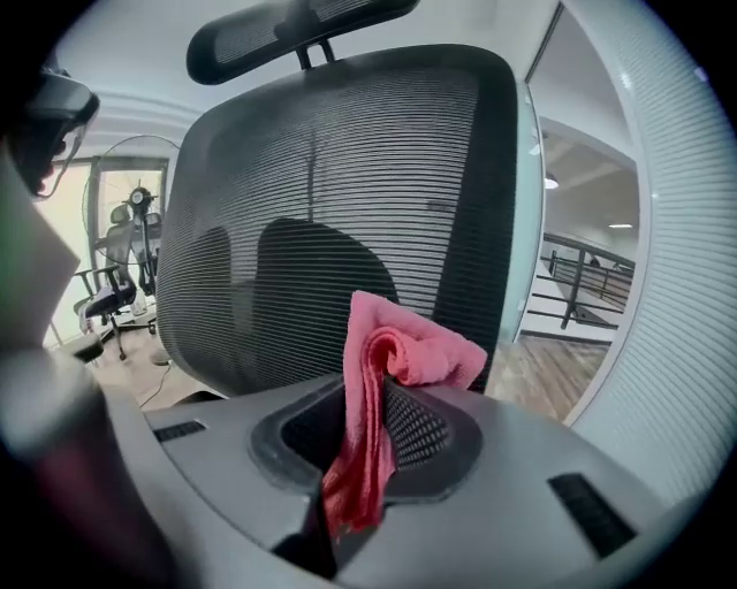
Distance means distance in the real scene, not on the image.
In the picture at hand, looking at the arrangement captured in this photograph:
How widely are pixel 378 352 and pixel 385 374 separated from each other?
15 mm

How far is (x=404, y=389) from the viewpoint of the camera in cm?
8.4

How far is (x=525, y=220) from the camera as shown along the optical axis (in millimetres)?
962

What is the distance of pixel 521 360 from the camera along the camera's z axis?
3.585 feet

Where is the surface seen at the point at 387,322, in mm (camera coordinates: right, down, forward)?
(11, 21, 106)

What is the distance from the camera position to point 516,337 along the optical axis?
4.007ft

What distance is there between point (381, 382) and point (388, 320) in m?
0.038

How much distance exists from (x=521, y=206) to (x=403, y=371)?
1.523 metres

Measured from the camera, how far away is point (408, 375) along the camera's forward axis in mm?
86

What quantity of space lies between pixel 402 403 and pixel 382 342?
0.115ft

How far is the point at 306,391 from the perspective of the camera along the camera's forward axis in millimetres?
76

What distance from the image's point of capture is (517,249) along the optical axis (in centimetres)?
104.5

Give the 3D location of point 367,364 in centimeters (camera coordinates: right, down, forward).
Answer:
(-0.1, 4.4, 9.7)

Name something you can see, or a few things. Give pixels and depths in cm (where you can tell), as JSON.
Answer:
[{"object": "folded pink cloth", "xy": [362, 397], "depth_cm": 9.2}, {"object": "headrest", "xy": [287, 29]}]

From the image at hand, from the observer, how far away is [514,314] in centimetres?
118.0
